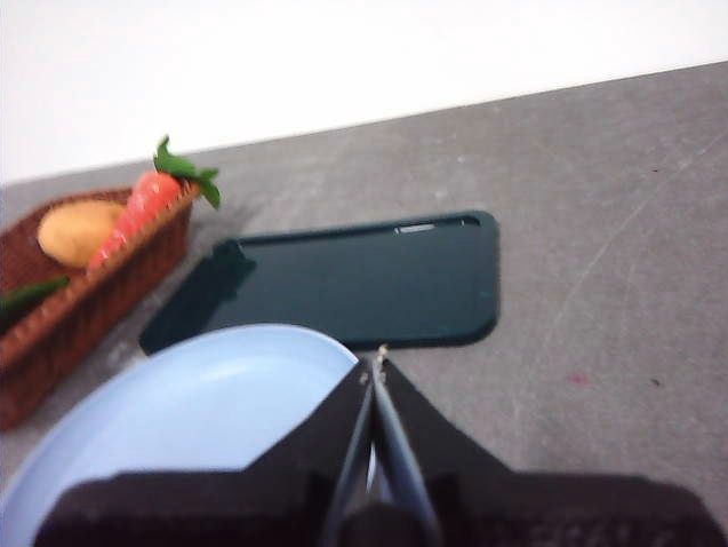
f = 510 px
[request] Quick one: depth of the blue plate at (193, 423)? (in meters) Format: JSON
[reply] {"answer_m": 0.315}
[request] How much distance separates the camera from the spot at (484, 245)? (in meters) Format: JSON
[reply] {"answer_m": 0.397}
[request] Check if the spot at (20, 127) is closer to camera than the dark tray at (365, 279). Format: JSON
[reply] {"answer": false}
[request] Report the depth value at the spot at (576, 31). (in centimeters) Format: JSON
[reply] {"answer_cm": 64.3}
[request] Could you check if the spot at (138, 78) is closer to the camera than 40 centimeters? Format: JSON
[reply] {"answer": false}
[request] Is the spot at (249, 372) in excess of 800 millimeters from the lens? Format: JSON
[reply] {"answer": false}
